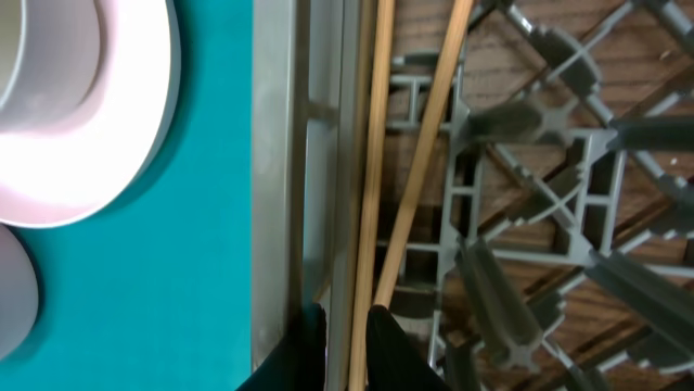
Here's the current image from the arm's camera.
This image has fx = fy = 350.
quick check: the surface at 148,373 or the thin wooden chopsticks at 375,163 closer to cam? the thin wooden chopsticks at 375,163
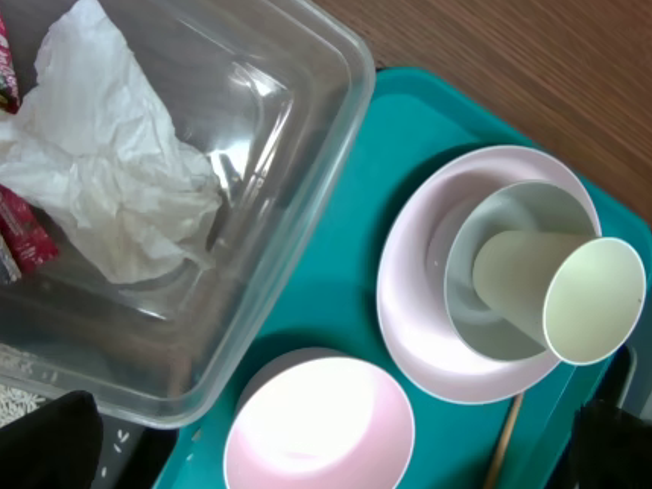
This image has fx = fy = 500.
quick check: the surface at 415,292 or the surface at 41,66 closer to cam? the surface at 41,66
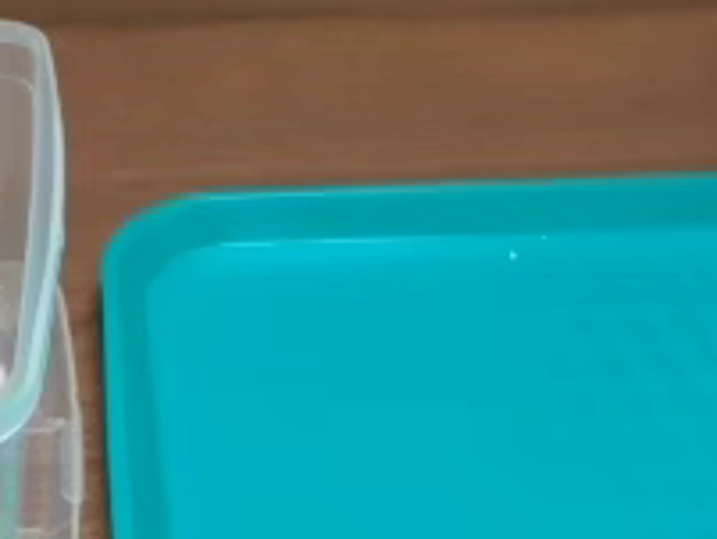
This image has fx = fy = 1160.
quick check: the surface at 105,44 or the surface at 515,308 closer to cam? the surface at 515,308
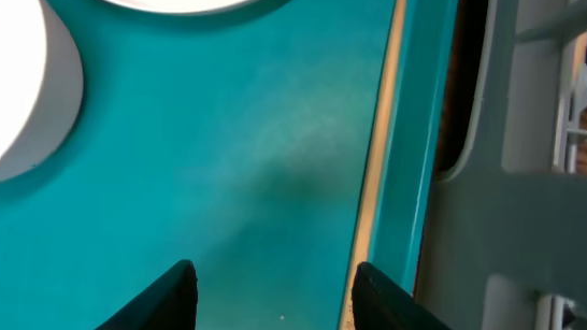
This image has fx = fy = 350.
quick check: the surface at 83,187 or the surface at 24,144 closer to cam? the surface at 24,144
